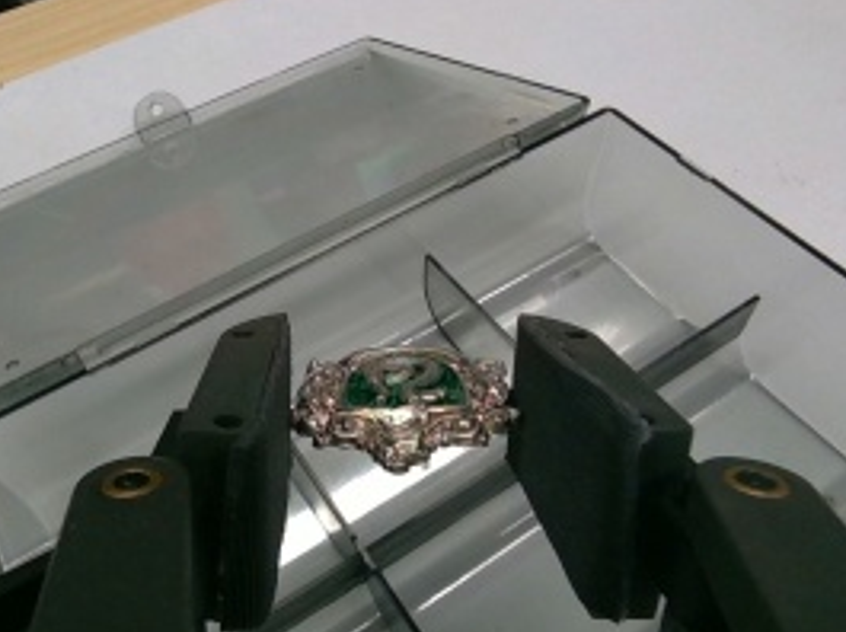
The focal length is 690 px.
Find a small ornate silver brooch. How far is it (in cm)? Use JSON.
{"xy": [394, 403], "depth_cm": 9.5}
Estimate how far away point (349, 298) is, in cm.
20.4
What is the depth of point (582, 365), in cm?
8.8
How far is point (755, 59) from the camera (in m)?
0.265
